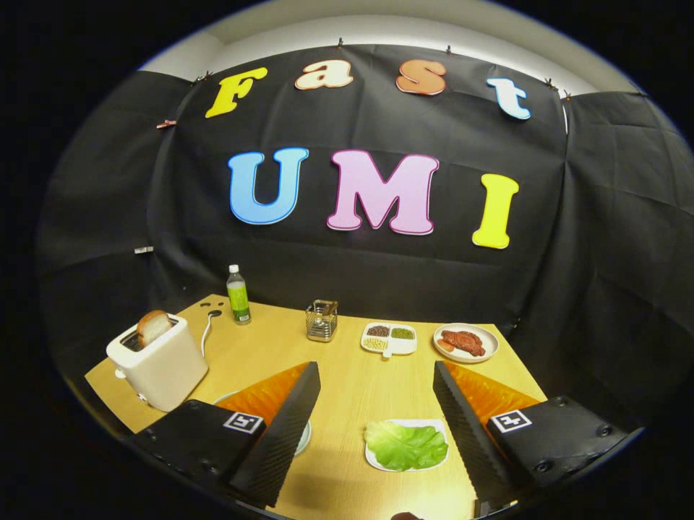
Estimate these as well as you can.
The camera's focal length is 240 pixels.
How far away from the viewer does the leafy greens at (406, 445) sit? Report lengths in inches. Approximately 11 inches.
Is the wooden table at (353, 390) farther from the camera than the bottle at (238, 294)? No.
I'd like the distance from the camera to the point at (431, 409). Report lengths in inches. Approximately 14 inches.
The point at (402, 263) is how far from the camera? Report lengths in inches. Approximately 31 inches.
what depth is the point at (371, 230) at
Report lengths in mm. Approximately 786 millimeters.
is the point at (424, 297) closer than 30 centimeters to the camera No.
